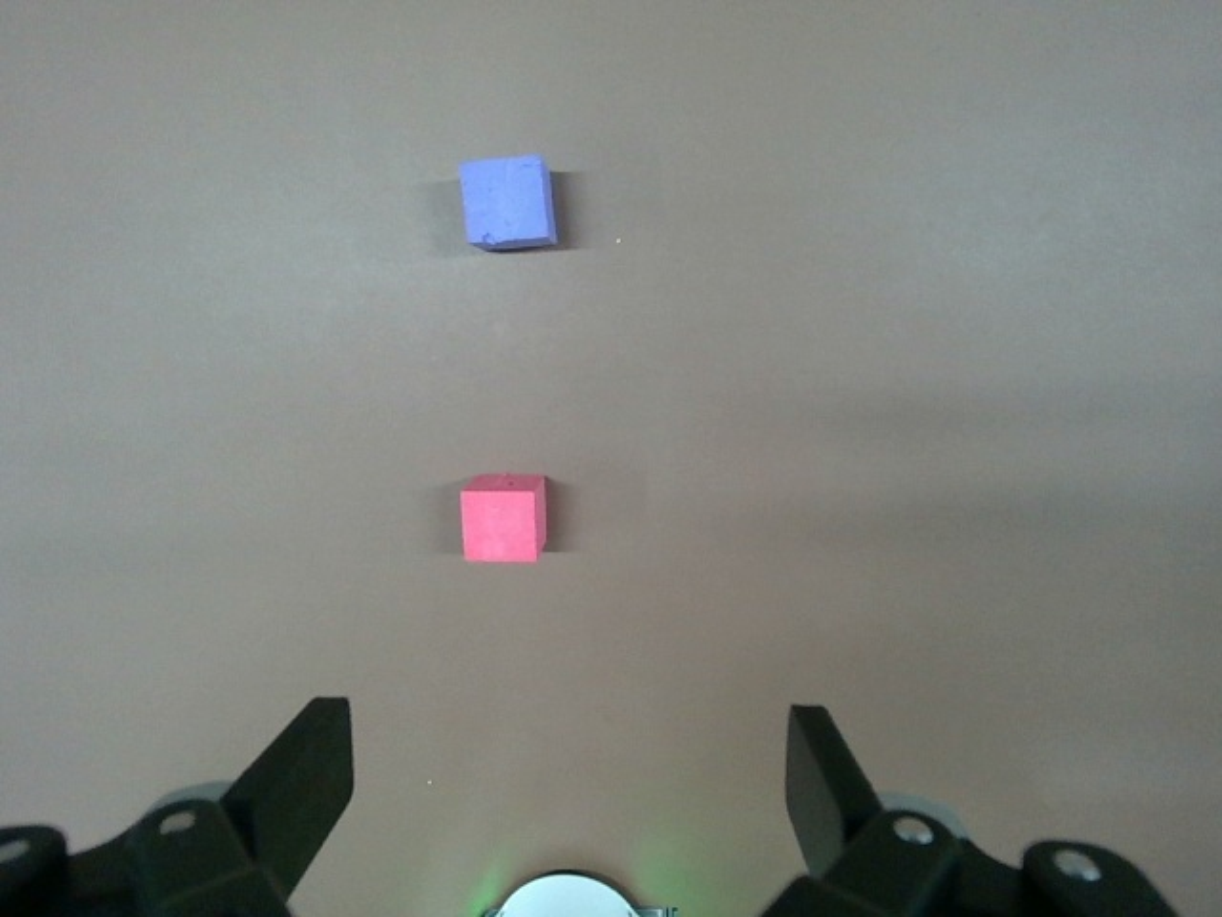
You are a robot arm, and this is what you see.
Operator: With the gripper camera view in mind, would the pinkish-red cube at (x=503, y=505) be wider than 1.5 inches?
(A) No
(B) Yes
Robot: (B) Yes
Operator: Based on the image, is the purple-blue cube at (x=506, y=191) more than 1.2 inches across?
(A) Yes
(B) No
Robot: (A) Yes
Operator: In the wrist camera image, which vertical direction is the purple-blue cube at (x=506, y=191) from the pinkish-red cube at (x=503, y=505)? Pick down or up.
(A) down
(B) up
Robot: (B) up
